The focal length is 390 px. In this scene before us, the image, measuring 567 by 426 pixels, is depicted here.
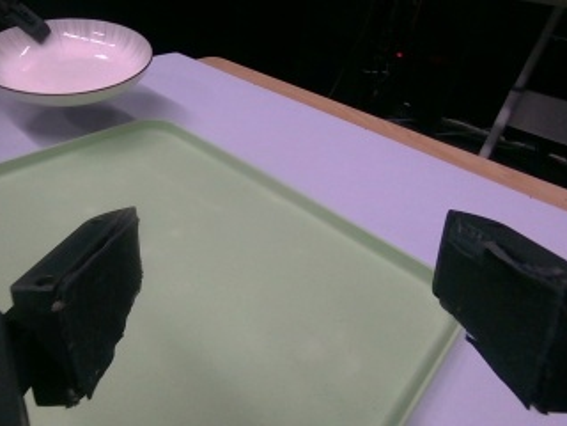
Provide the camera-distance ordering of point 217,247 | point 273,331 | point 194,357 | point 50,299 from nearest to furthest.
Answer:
point 50,299, point 194,357, point 273,331, point 217,247

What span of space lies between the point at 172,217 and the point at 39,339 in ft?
0.88

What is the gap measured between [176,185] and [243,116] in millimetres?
185

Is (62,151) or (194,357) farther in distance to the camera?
(62,151)

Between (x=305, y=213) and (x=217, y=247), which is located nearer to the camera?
(x=217, y=247)

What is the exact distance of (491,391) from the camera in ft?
0.79

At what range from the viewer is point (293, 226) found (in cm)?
33.4

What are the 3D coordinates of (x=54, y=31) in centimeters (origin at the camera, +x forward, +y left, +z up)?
(44.8, 28.2, 22.4)

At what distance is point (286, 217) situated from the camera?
0.34m

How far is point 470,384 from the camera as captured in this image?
0.791 ft

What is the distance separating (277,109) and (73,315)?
0.50 m

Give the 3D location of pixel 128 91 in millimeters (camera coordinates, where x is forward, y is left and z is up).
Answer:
(525, 219, 172)

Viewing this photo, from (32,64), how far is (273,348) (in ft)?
1.40

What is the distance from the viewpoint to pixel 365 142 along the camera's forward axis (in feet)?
1.59

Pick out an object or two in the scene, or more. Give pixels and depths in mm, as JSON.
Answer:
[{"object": "tray", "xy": [229, 213], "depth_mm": 336}, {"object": "bowl", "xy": [64, 57], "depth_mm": 446}]

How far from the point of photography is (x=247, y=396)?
21.3 cm

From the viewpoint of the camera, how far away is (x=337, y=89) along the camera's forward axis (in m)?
1.81

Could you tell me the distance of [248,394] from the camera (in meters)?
0.21
